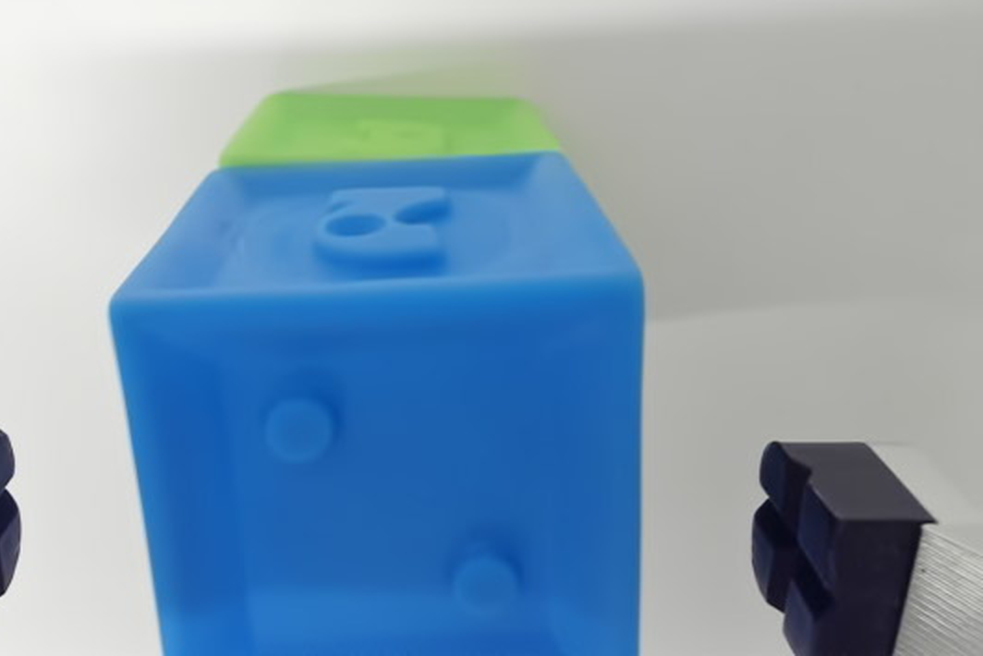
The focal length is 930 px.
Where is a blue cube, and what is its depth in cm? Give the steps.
Location: (381, 359)
Edges: (128, 404), (640, 404)
Size in pixels = 640 - 128 = 512 px
Real size ~ 5.2 cm
Distance from the camera = focal length * real size / size in pixels = 930 * 5.2 / 512 = 9.4 cm
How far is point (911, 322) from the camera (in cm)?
20.2
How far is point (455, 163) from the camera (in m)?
0.139
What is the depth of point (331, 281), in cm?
9.8
